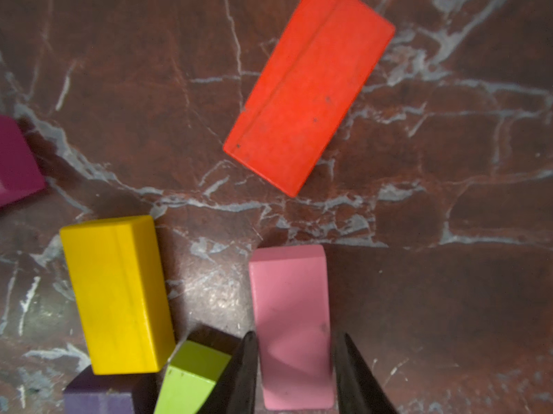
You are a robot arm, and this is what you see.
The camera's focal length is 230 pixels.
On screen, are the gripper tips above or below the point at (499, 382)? The gripper tips appear above the point at (499, 382) in the 2D image.
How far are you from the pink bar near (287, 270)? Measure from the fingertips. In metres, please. Measured from the fingertips, the pink bar near (287, 270) is 0.031 m away.
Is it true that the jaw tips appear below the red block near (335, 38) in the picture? Yes.
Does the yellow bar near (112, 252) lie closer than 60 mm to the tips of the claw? No
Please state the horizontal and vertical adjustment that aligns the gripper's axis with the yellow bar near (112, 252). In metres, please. The alignment correction needed for the yellow bar near (112, 252) in gripper coordinates is 0.070 m left and 0.034 m up.
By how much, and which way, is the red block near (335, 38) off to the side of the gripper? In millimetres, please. I need to move sideways to line up with the red block near (335, 38), and the move is 12 mm right.
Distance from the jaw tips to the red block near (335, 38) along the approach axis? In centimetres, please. Looking down the gripper's axis, the fingertips are behind the red block near (335, 38) by 2.6 cm.
